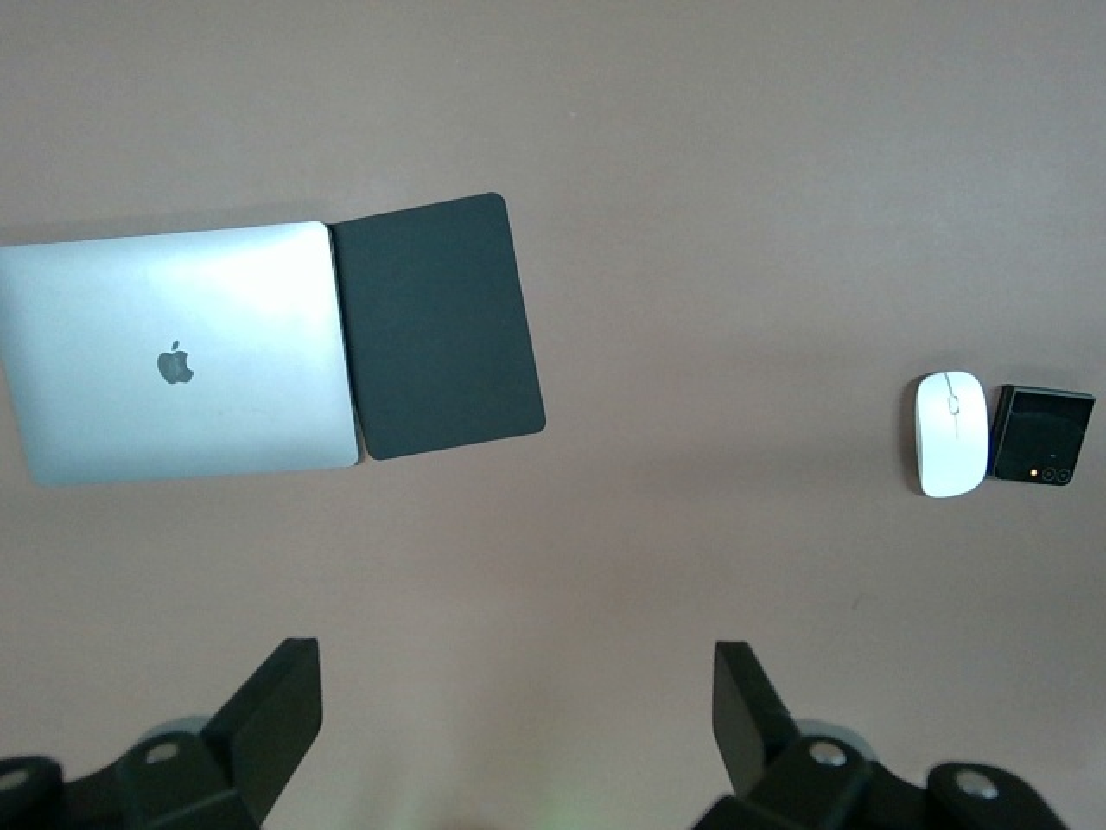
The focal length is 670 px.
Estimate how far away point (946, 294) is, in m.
0.571
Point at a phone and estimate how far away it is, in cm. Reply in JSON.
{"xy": [1042, 434], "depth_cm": 58.2}
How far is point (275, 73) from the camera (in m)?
0.540
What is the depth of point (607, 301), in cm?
57.4
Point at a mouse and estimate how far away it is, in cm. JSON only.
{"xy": [951, 433], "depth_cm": 57.2}
